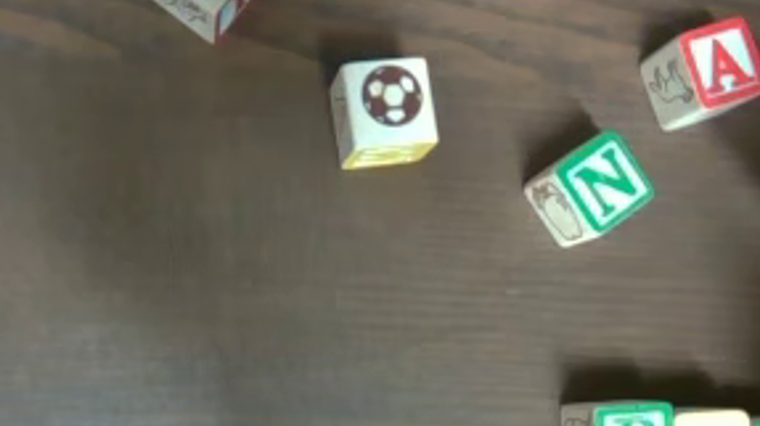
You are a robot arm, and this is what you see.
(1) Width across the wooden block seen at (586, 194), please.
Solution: 3.9cm
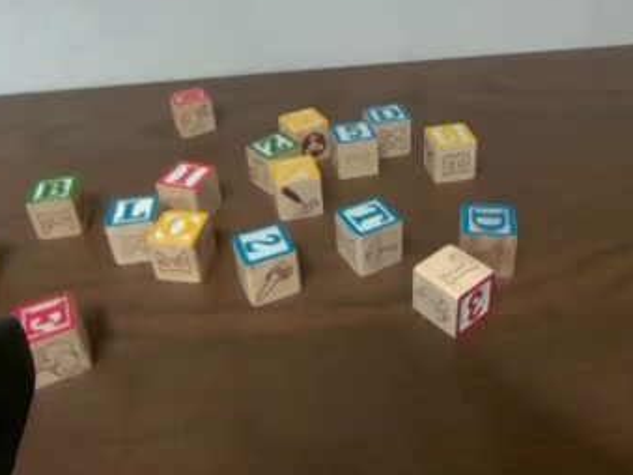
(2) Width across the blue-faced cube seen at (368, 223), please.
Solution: 4.0cm
